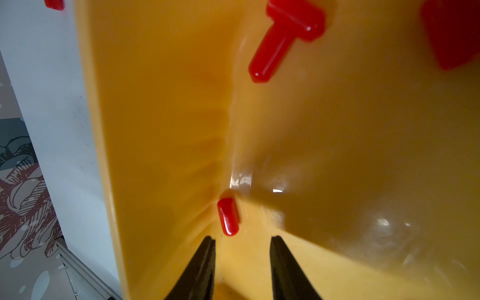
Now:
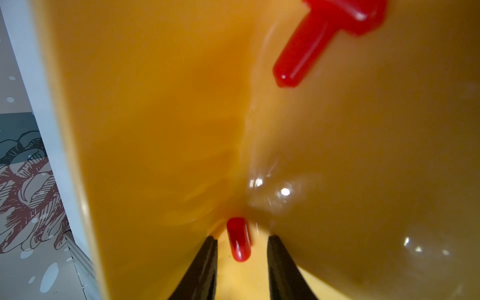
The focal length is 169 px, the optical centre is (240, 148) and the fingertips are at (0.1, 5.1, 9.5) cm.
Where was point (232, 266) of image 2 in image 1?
[224, 244]
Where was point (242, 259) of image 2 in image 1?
[231, 233]
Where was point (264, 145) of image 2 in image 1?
[247, 132]
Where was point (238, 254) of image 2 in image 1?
[228, 228]
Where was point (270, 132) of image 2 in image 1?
[251, 121]
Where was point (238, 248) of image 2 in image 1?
[227, 223]
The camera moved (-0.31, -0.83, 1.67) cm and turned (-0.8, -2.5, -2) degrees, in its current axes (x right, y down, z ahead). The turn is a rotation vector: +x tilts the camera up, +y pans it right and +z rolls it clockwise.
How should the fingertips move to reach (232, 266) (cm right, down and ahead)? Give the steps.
Same point in image 1: (224, 244)
Lens distortion: small
With the camera's turn undone = (224, 244) rotated by (0.8, 2.5, 2) degrees = (228, 240)
Shift in y = 240 - 266 = -26 px
Pixels from centre = 240 - 148 = 92 px
Depth = (focal length × move down - pixels from centre × move ahead) / shift = (169 × (-0.83) - 92 × 1.67) / (-26) = (-140.27 - 153.64) / (-26) = -293.91 / (-26) = 11.3 cm
Right of the camera ≈ -0.5 cm
Down from the camera ≈ 7.4 cm
From the fingertips = (right, down, depth) - fingertips = (-0.5, 7.4, 11.3) - (0.1, 5.1, 9.5) = (-0.6, 2.3, 1.8) cm
Between the fingers? no
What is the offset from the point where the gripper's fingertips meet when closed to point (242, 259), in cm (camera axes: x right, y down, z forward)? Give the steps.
Same point in image 1: (231, 233)
Lens distortion: small
With the camera's turn undone = (231, 233) rotated by (0.8, 2.5, 2) degrees = (236, 230)
Shift in y = 230 - 259 = -29 px
Pixels from centre = 230 - 148 = 82 px
Depth = (focal length × move down - pixels from centre × move ahead) / shift = (169 × (-0.83) - 82 × 1.67) / (-29) = (-140.27 - 136.94) / (-29) = -277.21 / (-29) = 9.6 cm
Right of the camera ≈ 0.1 cm
Down from the camera ≈ 5.8 cm
From the fingertips = (right, down, depth) - fingertips = (0.1, 5.8, 9.6) - (0.1, 5.1, 9.5) = (0.0, 0.7, 0.1) cm
Between the fingers? yes
